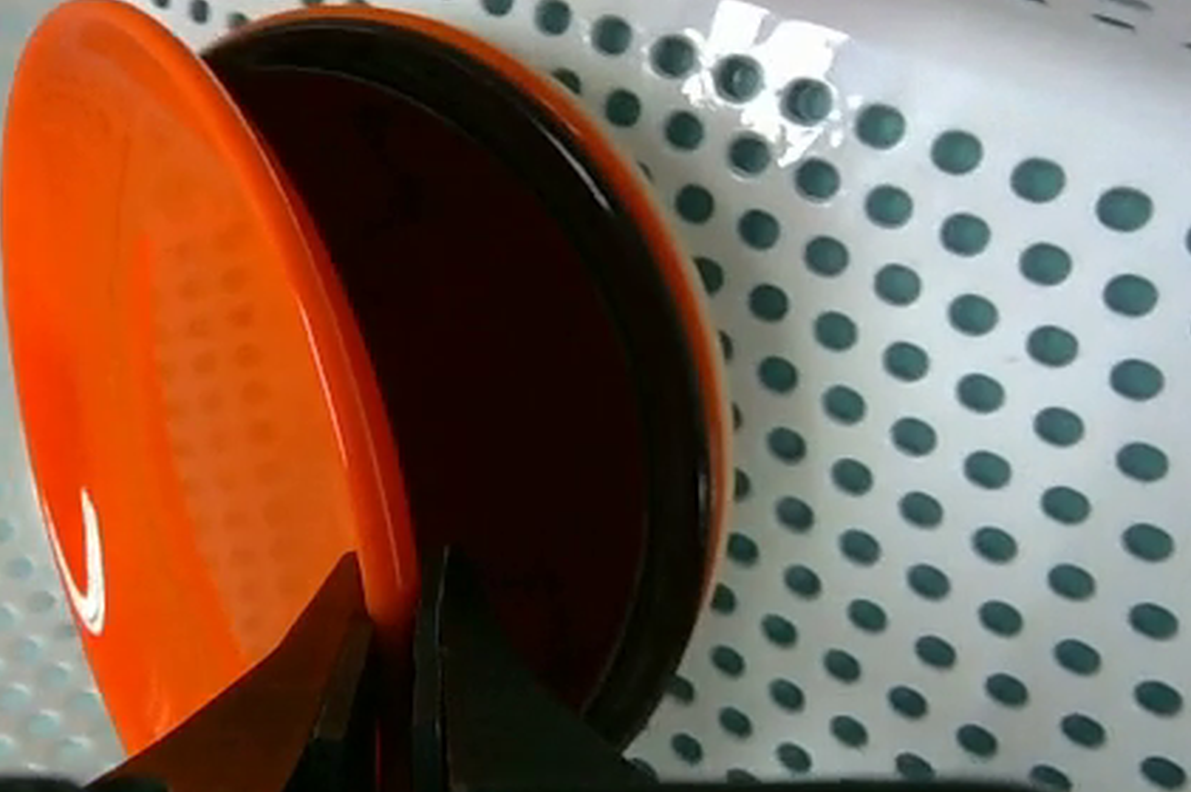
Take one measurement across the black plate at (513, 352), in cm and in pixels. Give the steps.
True size ≈ 11.0 cm
Edge pixels: (380, 12), (670, 672)
Apparent size = √((670 - 380)² + (672 - 12)²) = 721 px
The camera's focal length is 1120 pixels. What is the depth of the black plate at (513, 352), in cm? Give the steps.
Depth = focal length · true size / apparent size = 1120 · 11.0 / 721 = 17.1 cm
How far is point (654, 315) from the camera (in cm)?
15.8
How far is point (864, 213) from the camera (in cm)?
17.3
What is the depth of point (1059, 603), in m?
0.171
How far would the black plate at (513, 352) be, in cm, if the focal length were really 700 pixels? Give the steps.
Depth = focal length · true size / apparent size = 700 · 11.0 / 721 = 10.7 cm
